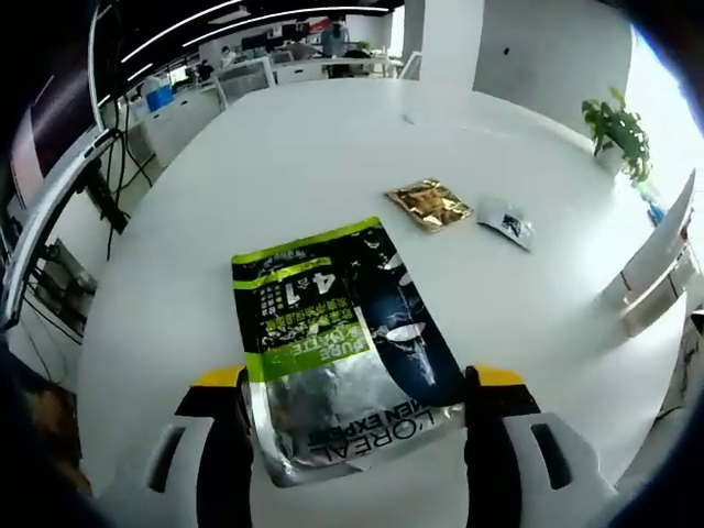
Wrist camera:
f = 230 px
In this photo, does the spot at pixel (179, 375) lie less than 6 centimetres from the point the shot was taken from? no
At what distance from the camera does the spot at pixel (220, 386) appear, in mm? 77 millimetres
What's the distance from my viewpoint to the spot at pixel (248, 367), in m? 0.115 metres
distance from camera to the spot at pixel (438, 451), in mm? 89 millimetres
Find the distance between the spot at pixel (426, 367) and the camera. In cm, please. 11.6 centimetres
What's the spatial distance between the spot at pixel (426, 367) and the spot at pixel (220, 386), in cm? 10.4 centimetres
